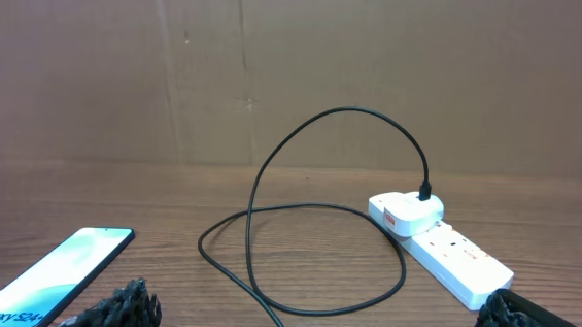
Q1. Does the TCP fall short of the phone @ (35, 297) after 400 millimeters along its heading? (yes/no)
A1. No

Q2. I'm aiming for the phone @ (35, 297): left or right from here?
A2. Left

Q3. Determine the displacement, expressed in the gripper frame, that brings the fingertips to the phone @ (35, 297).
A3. 287 millimeters to the left / 167 millimeters down / 175 millimeters forward

